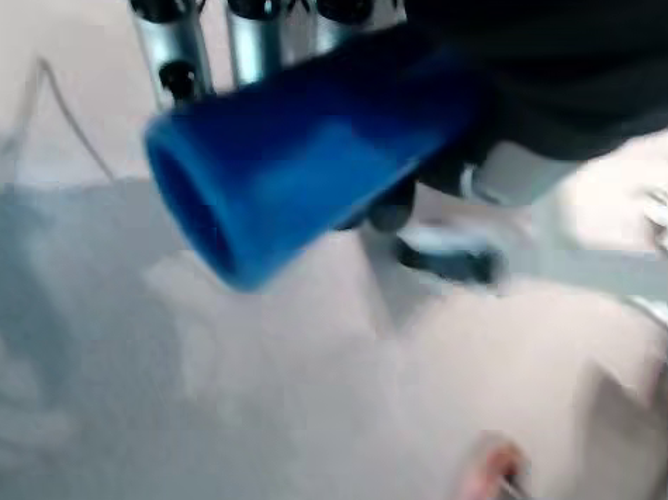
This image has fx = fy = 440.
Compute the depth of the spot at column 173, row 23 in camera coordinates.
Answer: Around 10.4 centimeters.
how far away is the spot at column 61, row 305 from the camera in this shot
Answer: 37.4 centimeters, roughly.
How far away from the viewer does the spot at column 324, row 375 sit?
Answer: About 55.0 centimeters from the camera.
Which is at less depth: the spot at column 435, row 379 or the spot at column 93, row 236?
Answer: The spot at column 93, row 236 is the nearer one.
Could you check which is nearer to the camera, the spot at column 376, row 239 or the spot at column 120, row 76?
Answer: The spot at column 120, row 76 is closer.
